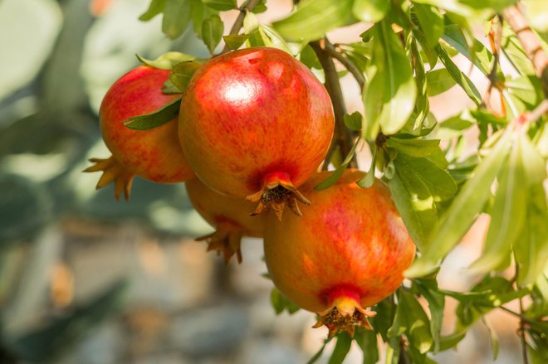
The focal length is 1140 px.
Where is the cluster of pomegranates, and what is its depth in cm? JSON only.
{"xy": [262, 174], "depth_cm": 59.4}
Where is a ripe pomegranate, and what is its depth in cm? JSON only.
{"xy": [256, 127], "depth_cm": 57.8}
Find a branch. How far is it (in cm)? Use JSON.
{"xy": [336, 101], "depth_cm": 68.1}
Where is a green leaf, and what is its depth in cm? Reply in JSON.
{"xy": [462, 212], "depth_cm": 50.2}
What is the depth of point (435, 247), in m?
0.50
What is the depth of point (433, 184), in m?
0.63
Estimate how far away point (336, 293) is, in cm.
62.4
